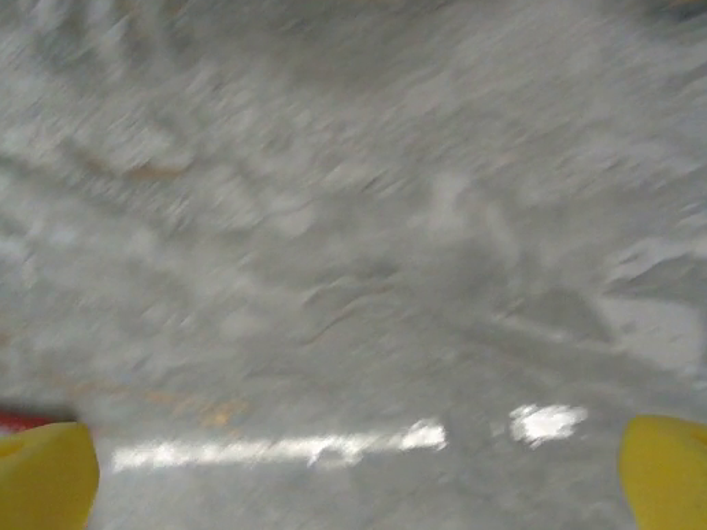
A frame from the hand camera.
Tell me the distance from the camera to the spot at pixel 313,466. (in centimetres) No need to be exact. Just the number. 17
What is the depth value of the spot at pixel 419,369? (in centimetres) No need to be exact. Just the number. 16
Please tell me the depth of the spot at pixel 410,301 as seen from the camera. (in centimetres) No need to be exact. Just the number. 16
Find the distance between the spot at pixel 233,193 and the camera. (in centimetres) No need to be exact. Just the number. 16
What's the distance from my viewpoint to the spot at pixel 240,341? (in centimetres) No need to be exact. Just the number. 17
